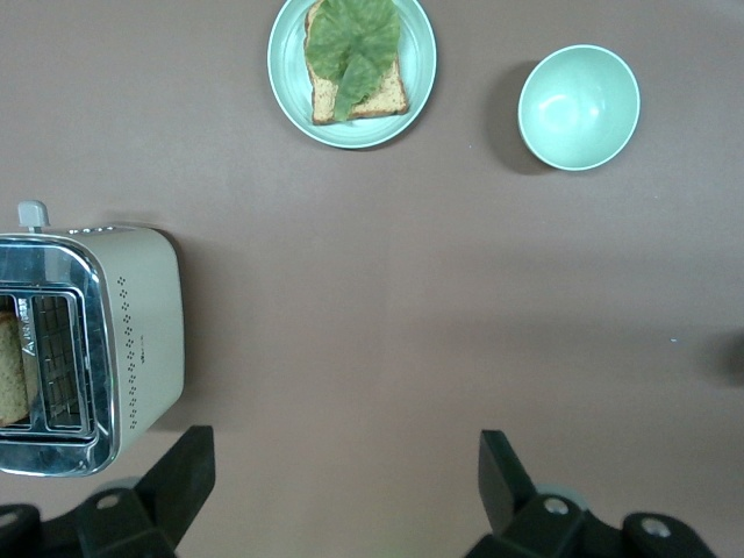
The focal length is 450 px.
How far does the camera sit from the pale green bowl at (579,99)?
54.3 cm

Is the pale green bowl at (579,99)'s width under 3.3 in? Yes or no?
No

